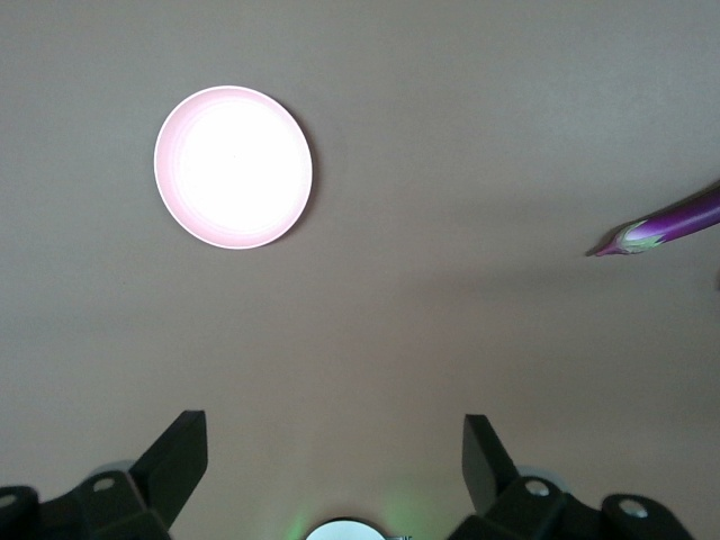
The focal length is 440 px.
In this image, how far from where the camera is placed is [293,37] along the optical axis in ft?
1.718

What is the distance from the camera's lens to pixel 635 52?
52.0cm

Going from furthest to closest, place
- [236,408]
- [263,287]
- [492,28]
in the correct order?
[236,408] > [263,287] > [492,28]

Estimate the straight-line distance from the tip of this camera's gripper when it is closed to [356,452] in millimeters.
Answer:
539

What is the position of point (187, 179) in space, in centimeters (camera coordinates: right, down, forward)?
(-22.7, -12.3, 56.0)

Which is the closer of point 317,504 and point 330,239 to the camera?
point 330,239

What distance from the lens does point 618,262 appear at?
0.583 m

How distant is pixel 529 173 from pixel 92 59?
56.5cm

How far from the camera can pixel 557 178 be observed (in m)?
0.557

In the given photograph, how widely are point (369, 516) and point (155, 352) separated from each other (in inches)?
16.45

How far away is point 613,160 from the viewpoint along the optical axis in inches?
21.68

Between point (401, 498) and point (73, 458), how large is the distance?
516 mm

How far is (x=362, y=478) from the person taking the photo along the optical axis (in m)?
0.672

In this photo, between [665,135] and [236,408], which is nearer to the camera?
[665,135]

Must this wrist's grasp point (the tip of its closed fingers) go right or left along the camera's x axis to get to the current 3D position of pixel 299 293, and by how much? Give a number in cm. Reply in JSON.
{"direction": "left", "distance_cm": 7.7}

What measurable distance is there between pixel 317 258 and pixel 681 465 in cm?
62.8

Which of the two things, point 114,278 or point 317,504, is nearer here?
point 114,278

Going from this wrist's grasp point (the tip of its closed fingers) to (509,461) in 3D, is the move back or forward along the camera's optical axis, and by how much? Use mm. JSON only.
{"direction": "back", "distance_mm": 45}

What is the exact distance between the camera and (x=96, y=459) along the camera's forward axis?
675mm

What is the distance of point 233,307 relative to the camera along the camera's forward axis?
1.999ft

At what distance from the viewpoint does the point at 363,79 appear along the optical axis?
0.533 meters

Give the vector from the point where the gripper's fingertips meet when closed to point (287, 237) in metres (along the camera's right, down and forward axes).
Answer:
(-0.091, -0.111, 0.418)

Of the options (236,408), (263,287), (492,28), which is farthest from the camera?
(236,408)

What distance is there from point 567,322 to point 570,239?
11.7 cm

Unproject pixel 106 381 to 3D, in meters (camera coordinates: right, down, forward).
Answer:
(-0.382, 0.159, 0.642)

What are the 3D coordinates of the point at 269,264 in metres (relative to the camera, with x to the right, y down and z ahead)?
(-0.128, -0.013, 0.592)

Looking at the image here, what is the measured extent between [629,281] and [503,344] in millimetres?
189
